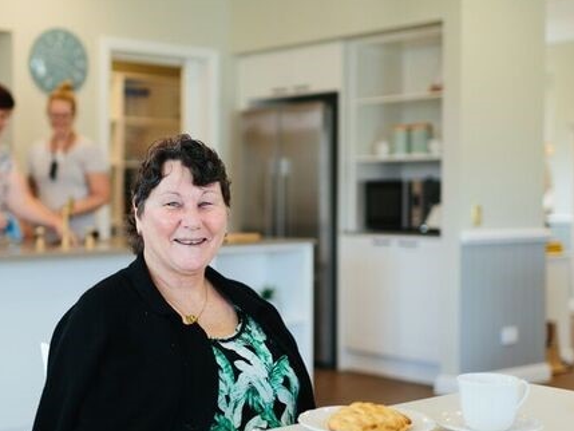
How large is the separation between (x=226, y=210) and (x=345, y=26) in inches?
169

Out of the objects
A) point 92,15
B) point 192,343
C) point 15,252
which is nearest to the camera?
point 192,343

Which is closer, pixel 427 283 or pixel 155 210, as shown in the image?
pixel 155 210

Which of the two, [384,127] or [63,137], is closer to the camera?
[63,137]

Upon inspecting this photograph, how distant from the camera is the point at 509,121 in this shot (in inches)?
238

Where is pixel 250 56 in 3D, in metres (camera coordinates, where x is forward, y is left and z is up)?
(7.06, 0.26, 1.12)

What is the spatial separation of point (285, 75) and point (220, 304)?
487 cm

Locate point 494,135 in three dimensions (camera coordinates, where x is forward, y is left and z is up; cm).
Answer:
(596, -120, 46)

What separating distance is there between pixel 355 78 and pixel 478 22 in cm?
96

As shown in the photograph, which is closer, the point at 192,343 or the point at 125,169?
the point at 192,343

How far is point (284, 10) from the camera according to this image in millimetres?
6716

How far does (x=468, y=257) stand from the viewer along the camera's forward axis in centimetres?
580

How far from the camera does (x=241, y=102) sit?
23.5 ft

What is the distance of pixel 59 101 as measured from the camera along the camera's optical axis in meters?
5.20

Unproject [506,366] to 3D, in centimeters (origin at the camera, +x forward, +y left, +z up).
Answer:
(611, -130, -90)

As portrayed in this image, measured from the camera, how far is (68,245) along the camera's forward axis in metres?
4.43

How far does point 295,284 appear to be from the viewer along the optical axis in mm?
5086

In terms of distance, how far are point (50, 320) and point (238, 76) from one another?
3.43 m

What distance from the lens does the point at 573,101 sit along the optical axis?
10256mm

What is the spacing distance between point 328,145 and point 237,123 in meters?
0.89

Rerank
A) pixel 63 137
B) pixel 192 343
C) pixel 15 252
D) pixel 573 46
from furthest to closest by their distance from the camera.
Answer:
pixel 573 46 > pixel 63 137 > pixel 15 252 > pixel 192 343

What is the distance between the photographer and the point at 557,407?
1.89 meters

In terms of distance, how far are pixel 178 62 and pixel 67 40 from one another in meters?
1.00
